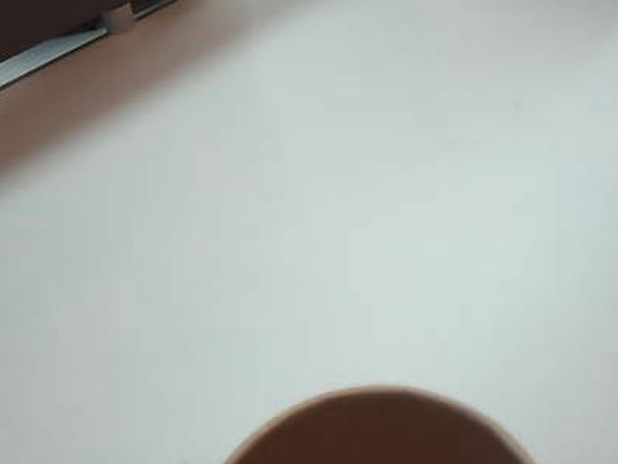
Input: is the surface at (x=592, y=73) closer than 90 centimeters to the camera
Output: yes
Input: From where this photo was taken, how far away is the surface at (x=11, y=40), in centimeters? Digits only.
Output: 48.9
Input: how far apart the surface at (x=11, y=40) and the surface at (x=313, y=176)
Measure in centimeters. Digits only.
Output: 25.1
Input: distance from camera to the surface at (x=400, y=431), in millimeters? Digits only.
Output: 166
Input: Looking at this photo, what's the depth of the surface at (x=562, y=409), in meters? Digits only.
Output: 0.257
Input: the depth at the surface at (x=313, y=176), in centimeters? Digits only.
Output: 38.2
